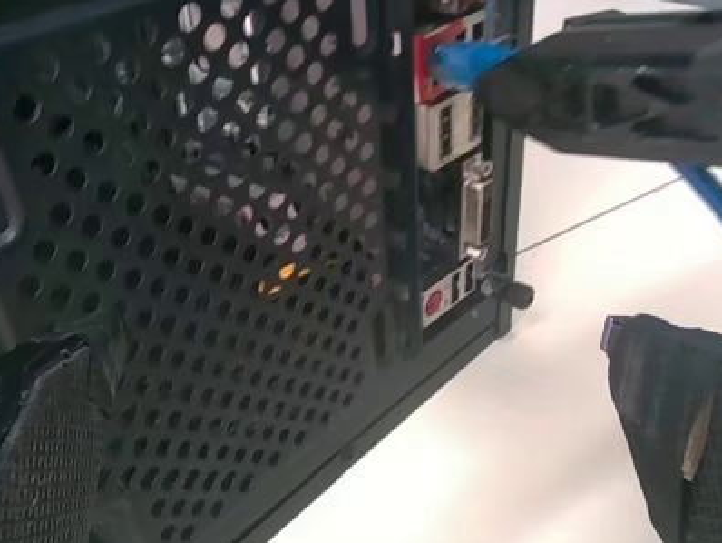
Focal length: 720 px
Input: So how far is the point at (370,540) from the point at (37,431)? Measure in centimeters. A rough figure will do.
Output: About 18 cm
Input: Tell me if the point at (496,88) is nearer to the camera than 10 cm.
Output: Nope
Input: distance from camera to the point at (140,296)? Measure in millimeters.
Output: About 153 mm
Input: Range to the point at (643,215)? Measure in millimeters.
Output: About 368 mm
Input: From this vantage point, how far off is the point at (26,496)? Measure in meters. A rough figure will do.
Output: About 0.07 m
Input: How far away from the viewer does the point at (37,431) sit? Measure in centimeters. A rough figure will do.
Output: About 7 cm
